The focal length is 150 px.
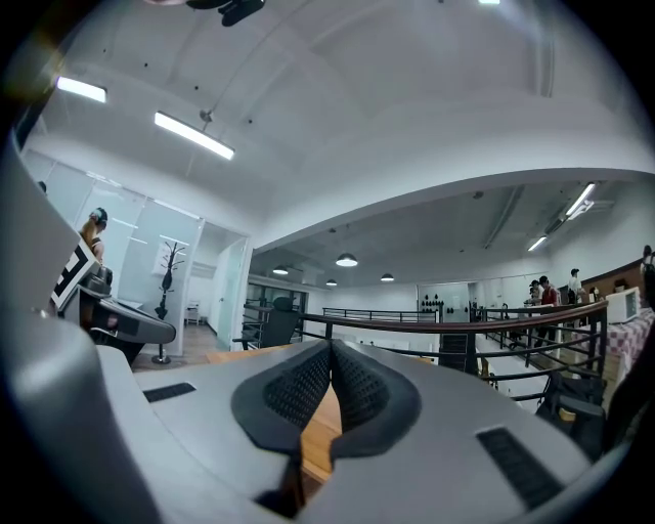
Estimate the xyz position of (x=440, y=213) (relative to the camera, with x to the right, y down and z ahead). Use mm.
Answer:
(3132, -1444, 3787)

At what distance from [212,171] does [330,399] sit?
4269 mm

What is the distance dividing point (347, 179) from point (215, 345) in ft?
16.43

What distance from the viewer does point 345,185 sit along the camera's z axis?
6.802 ft

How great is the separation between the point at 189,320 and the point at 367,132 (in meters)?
7.70

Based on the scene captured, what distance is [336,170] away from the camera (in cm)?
231.9

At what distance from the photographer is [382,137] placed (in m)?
1.89

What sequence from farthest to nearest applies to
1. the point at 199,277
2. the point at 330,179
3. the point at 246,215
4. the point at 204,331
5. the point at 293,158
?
the point at 199,277
the point at 204,331
the point at 246,215
the point at 293,158
the point at 330,179

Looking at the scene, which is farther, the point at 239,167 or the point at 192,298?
the point at 192,298

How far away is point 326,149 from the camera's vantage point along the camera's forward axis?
264.5cm

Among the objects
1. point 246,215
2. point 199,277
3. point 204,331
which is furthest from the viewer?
point 199,277

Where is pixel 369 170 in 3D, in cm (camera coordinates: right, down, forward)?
(52.5, -125.7, 187.1)

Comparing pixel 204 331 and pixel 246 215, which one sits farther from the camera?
pixel 204 331

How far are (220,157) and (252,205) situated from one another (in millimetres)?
1308

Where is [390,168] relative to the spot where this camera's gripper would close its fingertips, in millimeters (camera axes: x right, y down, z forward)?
(740, -1230, 1562)

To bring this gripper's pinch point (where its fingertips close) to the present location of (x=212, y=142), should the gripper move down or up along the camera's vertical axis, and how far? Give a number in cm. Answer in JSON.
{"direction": "up", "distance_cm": 175.3}

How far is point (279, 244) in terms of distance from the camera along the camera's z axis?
304.8 centimetres

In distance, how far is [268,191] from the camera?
3.66m

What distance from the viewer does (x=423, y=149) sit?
56.56 inches

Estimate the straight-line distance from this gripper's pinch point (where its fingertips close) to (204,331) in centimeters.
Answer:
640.1

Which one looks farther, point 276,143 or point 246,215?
point 246,215

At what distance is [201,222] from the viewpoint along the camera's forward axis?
8.374ft

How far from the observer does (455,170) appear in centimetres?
116.9

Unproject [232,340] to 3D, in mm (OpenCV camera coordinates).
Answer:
(-1227, 958, 1644)

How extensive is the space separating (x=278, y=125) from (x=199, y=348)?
5250 mm

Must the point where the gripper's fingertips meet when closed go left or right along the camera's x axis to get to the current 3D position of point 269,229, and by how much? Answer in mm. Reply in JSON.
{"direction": "left", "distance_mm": 1311}

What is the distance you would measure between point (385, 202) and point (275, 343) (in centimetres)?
210.5
